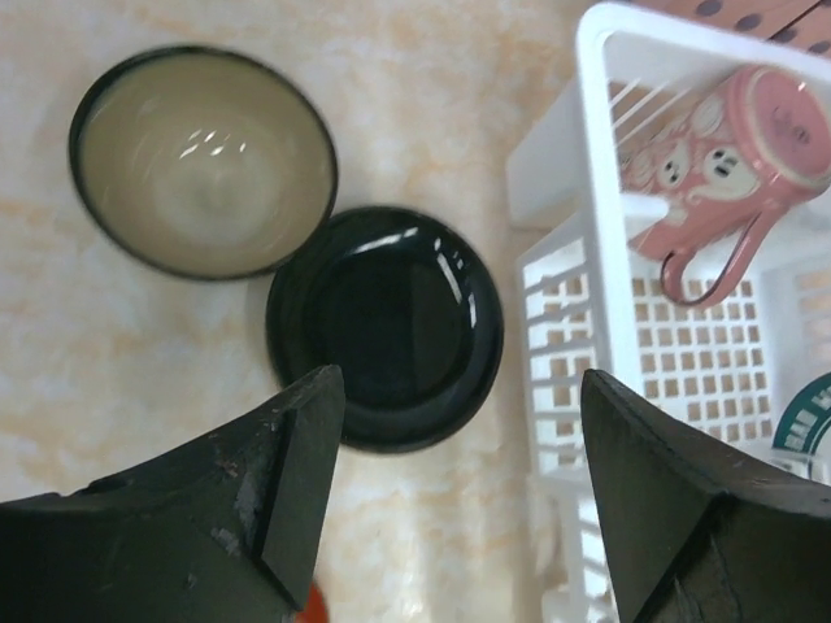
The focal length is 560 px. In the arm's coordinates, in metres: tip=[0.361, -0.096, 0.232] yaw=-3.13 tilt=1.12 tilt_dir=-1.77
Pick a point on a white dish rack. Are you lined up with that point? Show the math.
White dish rack: at (718, 362)
Spot straight below the gripper: (318, 410)
Gap right in the picture ≈ 0.317 m
Gap up in the picture ≈ 0.044 m
Picture right, in the arm's axes = (cos(yaw), sin(yaw)) = (cos(-3.13), sin(-3.13)) = (-1.000, -0.012)
Picture up, in the arm's axes = (-sin(yaw), cos(yaw)) = (0.012, -1.000)
Move = gap right × picture right + gap up × picture up = 0.317 × (-1.000, -0.012) + 0.044 × (0.012, -1.000) = (-0.316, -0.048) m
New position = tip + move = (0.361, -0.096) + (-0.316, -0.048) = (0.045, -0.144) m
Distance to move = √((-0.316)² + (-0.048)²) = 0.320 m
Lined up (within 0.02 m)? 0.320 ≥ 0.02, so no
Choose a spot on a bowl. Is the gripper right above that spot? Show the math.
Bowl: at (203, 149)
Spot straight below the gripper: (318, 410)
Gap right in the picture ≈ -0.078 m
Gap up in the picture ≈ 0.145 m
Picture right, in the arm's axes = (cos(yaw), sin(yaw)) = (cos(-3.13), sin(-3.13)) = (-1.000, -0.012)
Picture up, in the arm's axes = (-sin(yaw), cos(yaw)) = (0.012, -1.000)
Move = gap right × picture right + gap up × picture up = -0.078 × (-1.000, -0.012) + 0.145 × (0.012, -1.000) = (0.080, -0.144) m
New position = tip + move = (0.361, -0.096) + (0.080, -0.144) = (0.441, -0.240) m
Distance to move = √(0.080² + (-0.144)²) = 0.165 m
Lined up (within 0.02 m)? 0.165 ≥ 0.02, so no
